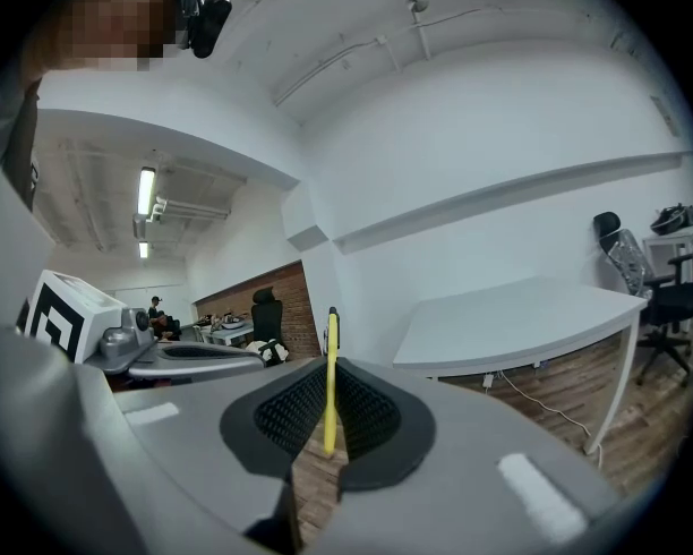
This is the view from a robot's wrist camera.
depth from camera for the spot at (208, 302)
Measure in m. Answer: Estimated at 3.76 metres.
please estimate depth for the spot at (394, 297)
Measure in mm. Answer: That's 1518 millimetres.
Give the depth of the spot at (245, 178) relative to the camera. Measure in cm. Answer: 238 centimetres, roughly.
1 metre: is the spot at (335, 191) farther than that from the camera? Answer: yes
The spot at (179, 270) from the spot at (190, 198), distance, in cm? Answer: They're about 359 centimetres apart.
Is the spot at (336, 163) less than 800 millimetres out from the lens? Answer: no
